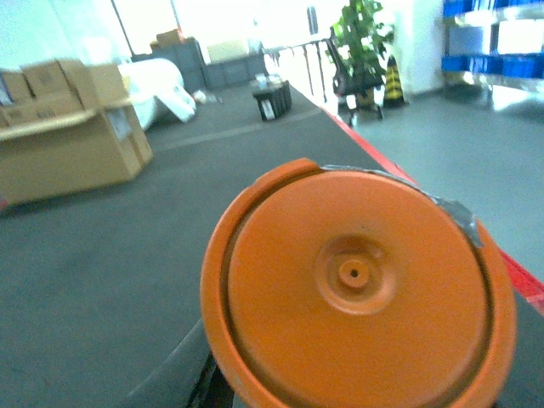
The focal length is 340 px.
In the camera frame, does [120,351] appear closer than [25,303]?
Yes

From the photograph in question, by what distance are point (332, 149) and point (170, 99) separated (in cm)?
120.5

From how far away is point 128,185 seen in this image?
1.127 metres

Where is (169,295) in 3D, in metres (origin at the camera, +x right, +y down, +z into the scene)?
(-0.184, 0.142, 0.576)

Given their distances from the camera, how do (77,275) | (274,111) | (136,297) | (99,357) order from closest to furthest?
(99,357) → (136,297) → (77,275) → (274,111)

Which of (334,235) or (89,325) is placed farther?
(89,325)

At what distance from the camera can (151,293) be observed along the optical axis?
58.8 cm

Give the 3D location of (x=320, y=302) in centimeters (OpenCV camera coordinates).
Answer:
(0.8, 1.8, 7.0)

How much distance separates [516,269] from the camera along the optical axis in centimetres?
44.5

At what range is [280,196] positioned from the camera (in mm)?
72

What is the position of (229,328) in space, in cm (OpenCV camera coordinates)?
(-1.0, 2.3, 6.7)

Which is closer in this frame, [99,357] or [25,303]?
[99,357]

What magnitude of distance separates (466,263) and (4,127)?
1.421 metres

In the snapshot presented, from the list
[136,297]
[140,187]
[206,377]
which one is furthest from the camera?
[140,187]

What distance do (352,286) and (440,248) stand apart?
0.063 feet

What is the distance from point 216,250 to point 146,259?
0.678 m

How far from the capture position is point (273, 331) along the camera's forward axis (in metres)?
0.068

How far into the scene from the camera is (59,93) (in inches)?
42.11

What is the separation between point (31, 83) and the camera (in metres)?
1.062

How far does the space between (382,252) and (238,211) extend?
0.031 metres

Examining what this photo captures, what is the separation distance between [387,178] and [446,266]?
21mm

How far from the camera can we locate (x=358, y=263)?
0.070m

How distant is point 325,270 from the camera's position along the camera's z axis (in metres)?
0.071
